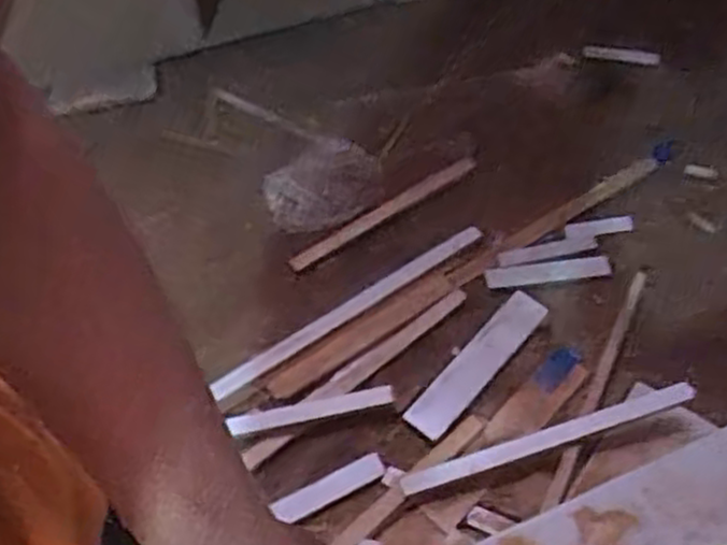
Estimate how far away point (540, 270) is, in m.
1.554
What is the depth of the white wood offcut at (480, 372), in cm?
147.1
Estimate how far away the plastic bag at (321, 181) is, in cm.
170.1
